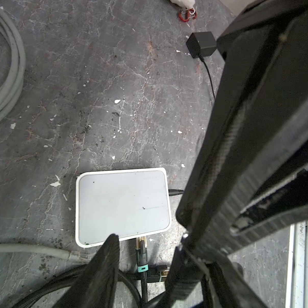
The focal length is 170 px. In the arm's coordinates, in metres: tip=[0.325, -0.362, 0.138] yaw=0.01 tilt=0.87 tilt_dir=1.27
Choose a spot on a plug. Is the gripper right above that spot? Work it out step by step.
Plug: pixel (142, 262)
Spot straight below the gripper: (157, 246)
Gap right in the image ≈ 0.023 m, after correcting for the viewing angle (in raw pixels, the point is left of the landing spot)
Gap up in the image ≈ -0.032 m
Image right, in the arm's axes = (cos(yaw), sin(yaw)) = (cos(0.01), sin(0.01)) = (1.000, 0.010)
Image up, in the arm's axes = (-sin(yaw), cos(yaw)) = (-0.010, 1.000)
Move = gap right · image right + gap up · image up = 0.023 · (1.000, 0.010) + (-0.032) · (-0.010, 1.000) = (0.023, -0.032) m
Target = tip + move = (0.325, -0.362) + (0.023, -0.032) = (0.348, -0.394) m
Distance to move = √(0.023² + (-0.032)²) = 0.039 m
Lined up (within 0.02 m)? 0.039 ≥ 0.02, so no
